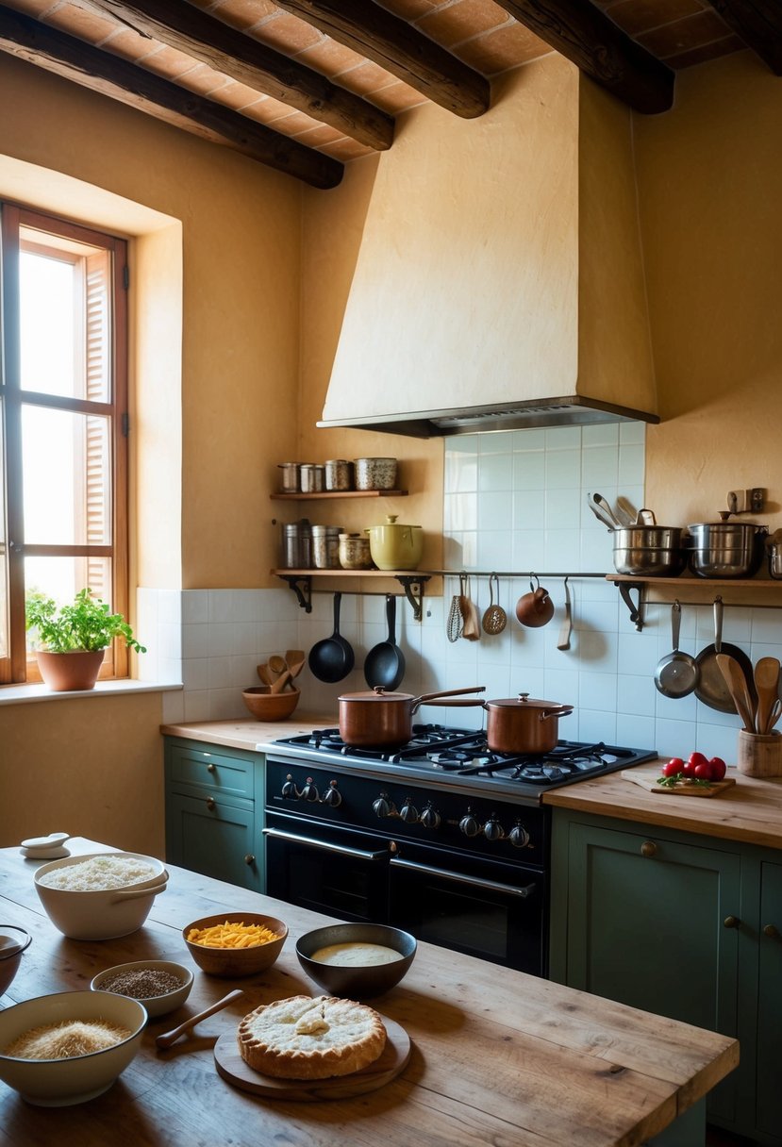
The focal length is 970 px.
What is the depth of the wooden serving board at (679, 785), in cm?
255.3
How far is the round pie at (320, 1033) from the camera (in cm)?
120.3
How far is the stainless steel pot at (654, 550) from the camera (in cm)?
288.1
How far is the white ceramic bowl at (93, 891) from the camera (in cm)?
158.1
